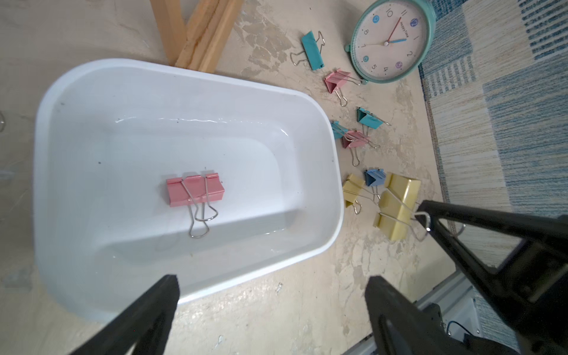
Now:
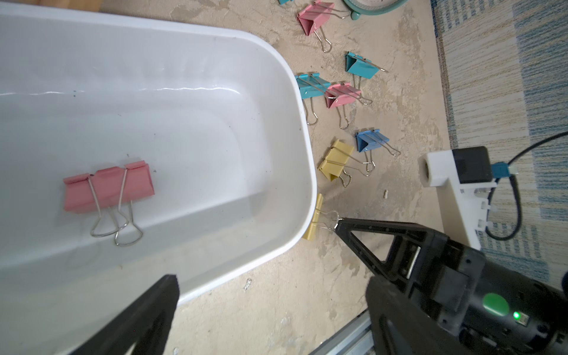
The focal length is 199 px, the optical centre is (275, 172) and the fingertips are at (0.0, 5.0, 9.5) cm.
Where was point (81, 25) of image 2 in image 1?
[199, 80]
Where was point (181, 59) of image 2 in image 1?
[253, 105]
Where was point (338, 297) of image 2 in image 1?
[351, 314]
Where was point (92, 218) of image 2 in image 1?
[177, 212]
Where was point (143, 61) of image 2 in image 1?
[229, 104]
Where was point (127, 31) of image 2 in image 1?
[231, 87]
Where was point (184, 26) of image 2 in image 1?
[265, 86]
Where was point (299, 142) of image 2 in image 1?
[330, 171]
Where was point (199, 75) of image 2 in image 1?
[260, 117]
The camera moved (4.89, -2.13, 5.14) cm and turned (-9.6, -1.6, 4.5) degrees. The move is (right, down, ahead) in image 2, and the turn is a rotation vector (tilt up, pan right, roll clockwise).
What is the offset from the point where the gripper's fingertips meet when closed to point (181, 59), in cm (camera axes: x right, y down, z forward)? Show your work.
Match in image 1: (253, 105)
Lens distortion: small
Without the rotation = (253, 105) rotated by (9.6, 1.6, -4.5) degrees = (250, 68)
Disparity in x = 250 - 181 = 69 px
Pixels from centre = 250 - 275 = -25 px
Depth = (focal length · move right - pixels from centre · move ahead) / disparity = (199 · 4.89 - (-25) · 5.14) / 69 = (973.11 - (-128.5)) / 69 = 1101.61 / 69 = 16.0 cm
Right of the camera ≈ -7.5 cm
Down from the camera ≈ -8.5 cm
From the fingertips = (right, down, depth) - fingertips = (-7.5, -8.5, 16.0) - (0.0, 5.0, 9.5) = (-7.5, -13.5, 6.5) cm
Is that point where the fingertips would close? no
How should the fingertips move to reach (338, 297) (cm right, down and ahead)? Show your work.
Match in image 1: (351, 314)
Lens distortion: small
Without the rotation = (351, 314) rotated by (9.6, 1.6, -4.5) degrees = (359, 264)
Disparity in y = 264 - 297 = -33 px
Pixels from centre = 264 - 172 = 92 px
Depth = (focal length · move down - pixels from centre · move ahead) / disparity = (199 · (-2.13) - 92 · 5.14) / (-33) = (-423.87 - 472.88) / (-33) = -896.75 / (-33) = 27.2 cm
Right of the camera ≈ 8.8 cm
Down from the camera ≈ 16.0 cm
From the fingertips = (right, down, depth) - fingertips = (8.8, 16.0, 27.2) - (0.0, 5.0, 9.5) = (8.8, 11.0, 17.7) cm
Is that point where the fingertips would close? no
